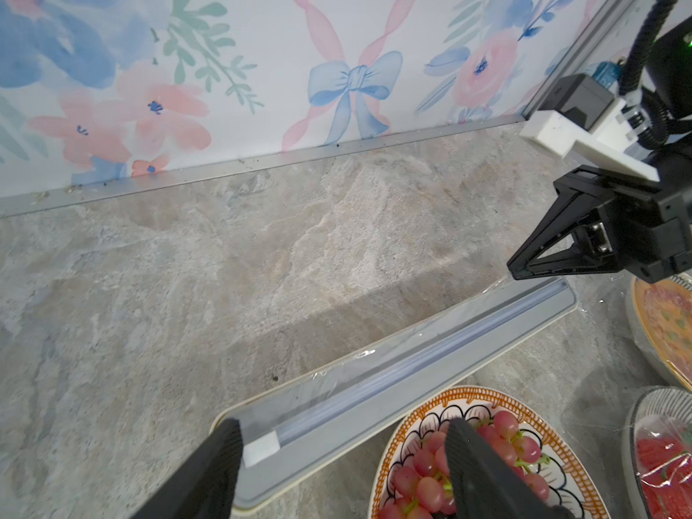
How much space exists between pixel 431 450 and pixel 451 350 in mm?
73

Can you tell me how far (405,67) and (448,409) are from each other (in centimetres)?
41.0

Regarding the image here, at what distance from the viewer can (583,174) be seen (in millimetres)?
257

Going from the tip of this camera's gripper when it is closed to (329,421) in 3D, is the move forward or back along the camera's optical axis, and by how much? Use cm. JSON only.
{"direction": "forward", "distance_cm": 8.8}

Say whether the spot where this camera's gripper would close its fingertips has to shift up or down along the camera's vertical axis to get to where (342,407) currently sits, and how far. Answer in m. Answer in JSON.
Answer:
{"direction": "down", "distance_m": 0.039}

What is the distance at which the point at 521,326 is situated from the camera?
263 mm

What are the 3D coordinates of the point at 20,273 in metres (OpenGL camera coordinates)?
(-0.267, -0.011, -0.237)

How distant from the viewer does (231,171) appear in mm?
350

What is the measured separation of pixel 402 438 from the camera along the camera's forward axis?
22.0 centimetres

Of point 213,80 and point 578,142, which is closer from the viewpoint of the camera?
point 578,142

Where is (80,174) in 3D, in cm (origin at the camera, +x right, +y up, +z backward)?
(-27.4, 8.2, -30.0)

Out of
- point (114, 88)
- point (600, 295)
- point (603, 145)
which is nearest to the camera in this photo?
point (603, 145)

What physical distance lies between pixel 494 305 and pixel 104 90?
39.5cm

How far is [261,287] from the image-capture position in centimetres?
28.4

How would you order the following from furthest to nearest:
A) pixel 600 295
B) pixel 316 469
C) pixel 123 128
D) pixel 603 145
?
pixel 600 295, pixel 123 128, pixel 603 145, pixel 316 469

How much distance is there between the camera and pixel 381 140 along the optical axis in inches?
18.38

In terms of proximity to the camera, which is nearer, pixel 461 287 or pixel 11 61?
pixel 11 61

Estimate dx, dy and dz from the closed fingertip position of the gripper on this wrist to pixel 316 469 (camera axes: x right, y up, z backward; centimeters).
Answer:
(-1.7, -6.3, -7.4)

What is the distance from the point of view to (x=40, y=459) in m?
0.186

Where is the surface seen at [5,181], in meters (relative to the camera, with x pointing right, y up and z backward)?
(-0.318, 0.068, -0.271)

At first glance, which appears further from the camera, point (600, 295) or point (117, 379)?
point (600, 295)

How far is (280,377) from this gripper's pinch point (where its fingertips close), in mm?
169

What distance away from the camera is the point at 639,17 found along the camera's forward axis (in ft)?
1.697

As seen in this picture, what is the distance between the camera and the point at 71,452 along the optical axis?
19.2 centimetres

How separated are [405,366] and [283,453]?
0.323 ft

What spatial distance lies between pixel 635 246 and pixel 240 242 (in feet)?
1.116

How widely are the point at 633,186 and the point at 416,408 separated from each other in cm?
21.9
